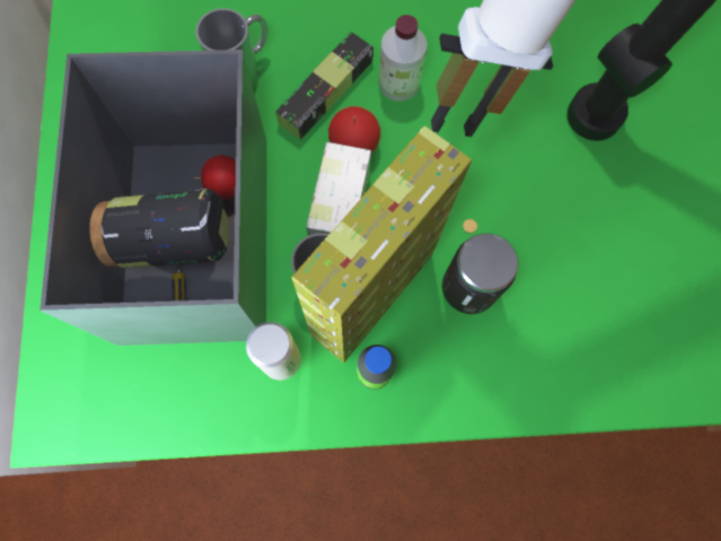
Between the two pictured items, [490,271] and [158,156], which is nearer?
[490,271]

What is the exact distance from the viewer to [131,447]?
31.78 inches

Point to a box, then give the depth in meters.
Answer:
[325, 86], 0.916 meters

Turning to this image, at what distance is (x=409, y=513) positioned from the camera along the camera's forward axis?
1592mm

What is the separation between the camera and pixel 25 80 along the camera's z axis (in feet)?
3.72

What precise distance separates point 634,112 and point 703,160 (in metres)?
0.12

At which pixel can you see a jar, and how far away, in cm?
(480,273), 74.7 cm

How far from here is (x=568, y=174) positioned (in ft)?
3.03

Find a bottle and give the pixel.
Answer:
(402, 59)

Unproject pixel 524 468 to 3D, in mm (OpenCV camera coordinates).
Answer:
(425, 513, 1627)

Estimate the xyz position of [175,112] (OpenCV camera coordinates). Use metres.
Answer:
(-0.247, -0.211, 0.836)

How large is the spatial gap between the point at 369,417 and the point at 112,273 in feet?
1.27

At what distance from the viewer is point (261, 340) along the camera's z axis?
2.342ft

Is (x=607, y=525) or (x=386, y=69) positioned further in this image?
(x=607, y=525)

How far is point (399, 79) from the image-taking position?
0.90 m

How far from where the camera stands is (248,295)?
0.71m

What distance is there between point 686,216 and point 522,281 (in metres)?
0.27

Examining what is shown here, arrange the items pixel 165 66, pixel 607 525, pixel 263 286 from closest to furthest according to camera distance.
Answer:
pixel 165 66
pixel 263 286
pixel 607 525

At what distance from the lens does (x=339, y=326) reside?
23.90 inches

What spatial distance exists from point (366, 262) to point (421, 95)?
1.574ft
